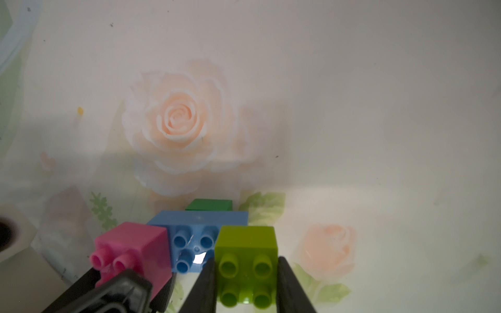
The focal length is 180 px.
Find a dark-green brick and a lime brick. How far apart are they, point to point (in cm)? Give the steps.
Dark-green brick: pixel (209, 205), depth ~ 14.0 cm
Lime brick: pixel (247, 260), depth ~ 8.4 cm
Offset in the image plane ~ 3.2 cm
Depth offset = 14.0 - 8.4 = 5.6 cm
Total distance = sqrt(offset in the image plane**2 + depth offset**2) = sqrt(3.2**2 + 5.6**2) = 6.4 cm
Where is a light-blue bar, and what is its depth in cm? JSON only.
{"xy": [195, 225], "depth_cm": 11.7}
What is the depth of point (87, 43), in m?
0.14
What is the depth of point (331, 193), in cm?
13.5
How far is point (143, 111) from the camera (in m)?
0.14
